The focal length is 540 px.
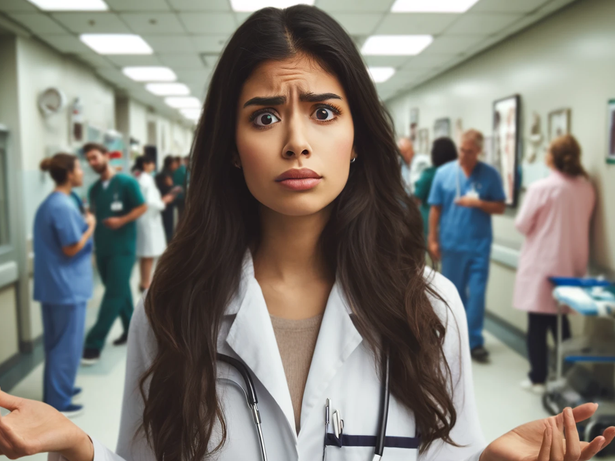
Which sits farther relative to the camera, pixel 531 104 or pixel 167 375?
pixel 531 104

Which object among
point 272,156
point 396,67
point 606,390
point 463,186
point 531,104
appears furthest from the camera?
point 396,67

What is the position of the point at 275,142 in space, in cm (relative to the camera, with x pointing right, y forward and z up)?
(-5, 84, 14)

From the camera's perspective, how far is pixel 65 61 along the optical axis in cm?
561

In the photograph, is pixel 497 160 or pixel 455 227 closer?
pixel 455 227

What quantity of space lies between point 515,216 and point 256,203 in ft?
14.2

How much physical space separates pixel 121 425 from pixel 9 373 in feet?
10.8

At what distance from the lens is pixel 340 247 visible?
3.23 feet

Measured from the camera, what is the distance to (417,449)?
2.99ft

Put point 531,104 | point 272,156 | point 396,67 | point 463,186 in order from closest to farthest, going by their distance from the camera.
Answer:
point 272,156 → point 463,186 → point 531,104 → point 396,67

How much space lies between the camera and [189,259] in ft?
3.15

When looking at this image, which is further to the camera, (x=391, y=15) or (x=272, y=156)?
(x=391, y=15)

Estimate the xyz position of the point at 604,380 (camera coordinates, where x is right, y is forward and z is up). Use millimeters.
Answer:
(1855, 3429, -936)

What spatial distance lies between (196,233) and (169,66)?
601 cm

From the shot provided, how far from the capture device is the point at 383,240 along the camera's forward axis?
1021 mm

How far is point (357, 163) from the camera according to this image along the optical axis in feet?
3.34

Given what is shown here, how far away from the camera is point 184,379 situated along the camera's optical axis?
0.86 meters

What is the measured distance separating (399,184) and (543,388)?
2901 millimetres

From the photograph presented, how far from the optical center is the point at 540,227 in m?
3.36

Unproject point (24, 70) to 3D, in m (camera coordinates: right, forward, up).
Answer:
(-2.38, 4.47, 1.34)

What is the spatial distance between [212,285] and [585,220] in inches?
123

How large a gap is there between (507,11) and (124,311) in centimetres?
374

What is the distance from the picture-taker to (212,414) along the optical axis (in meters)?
0.85
